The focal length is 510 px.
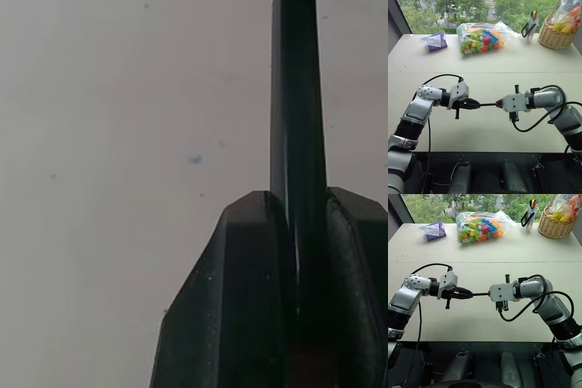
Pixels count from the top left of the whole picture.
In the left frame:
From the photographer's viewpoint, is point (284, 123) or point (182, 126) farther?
point (182, 126)

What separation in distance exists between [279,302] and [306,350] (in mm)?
18

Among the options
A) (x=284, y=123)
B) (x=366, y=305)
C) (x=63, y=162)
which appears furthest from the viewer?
(x=63, y=162)

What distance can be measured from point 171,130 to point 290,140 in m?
0.086

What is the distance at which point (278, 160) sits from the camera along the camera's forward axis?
94mm

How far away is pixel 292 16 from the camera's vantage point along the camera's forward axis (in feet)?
0.346

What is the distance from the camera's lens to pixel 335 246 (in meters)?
0.079

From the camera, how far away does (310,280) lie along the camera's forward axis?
80 millimetres

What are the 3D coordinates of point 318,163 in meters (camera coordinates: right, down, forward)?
(0.023, -0.005, 0.091)

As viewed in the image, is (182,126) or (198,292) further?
(182,126)

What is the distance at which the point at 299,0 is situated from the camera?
107mm

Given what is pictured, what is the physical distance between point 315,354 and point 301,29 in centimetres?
6.5

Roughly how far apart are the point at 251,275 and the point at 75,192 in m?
0.111

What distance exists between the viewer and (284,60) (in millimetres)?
102

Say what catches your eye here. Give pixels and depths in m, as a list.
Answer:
- black shaft [299,101]: 0.097 m

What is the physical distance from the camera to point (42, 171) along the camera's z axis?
0.174 metres

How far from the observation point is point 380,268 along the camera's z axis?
6.6cm

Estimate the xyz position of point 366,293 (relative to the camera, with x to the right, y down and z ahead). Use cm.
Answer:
(2.2, 1.3, 6.4)
